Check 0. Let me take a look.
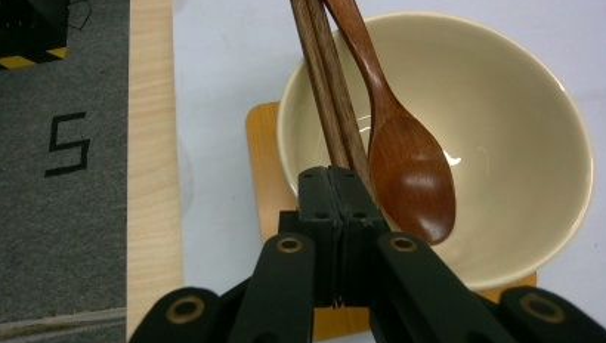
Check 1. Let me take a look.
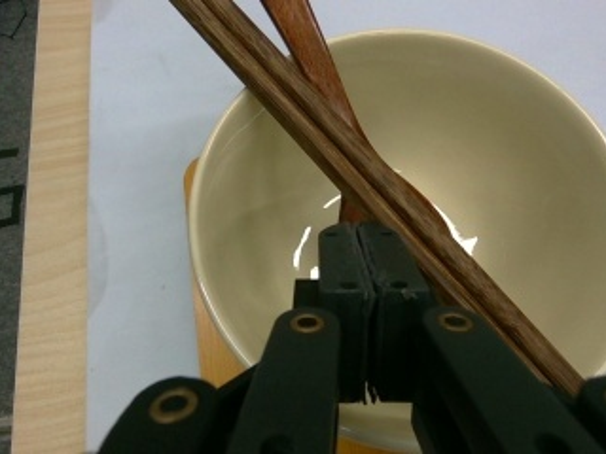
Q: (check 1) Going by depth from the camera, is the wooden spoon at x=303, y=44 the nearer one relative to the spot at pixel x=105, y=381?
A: yes
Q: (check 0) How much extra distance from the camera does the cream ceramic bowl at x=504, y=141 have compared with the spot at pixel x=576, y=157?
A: 3.2 centimeters
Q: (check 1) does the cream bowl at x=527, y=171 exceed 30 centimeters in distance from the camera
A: no
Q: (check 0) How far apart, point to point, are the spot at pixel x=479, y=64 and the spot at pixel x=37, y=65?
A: 134.3 centimeters
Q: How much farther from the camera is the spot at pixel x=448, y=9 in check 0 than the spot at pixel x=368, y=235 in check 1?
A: 14.4 centimeters
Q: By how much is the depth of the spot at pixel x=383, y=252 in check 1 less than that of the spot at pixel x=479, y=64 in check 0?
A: 6.3 centimeters
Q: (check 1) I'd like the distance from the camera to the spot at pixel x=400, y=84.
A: 14.1 centimeters
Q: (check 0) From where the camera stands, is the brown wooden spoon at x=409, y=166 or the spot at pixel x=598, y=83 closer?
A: the brown wooden spoon at x=409, y=166
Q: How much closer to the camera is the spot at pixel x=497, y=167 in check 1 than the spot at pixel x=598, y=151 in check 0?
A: 5.1 centimeters
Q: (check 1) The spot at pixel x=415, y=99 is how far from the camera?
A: 14.5 centimeters
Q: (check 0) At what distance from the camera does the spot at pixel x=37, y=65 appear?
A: 104.0 centimeters
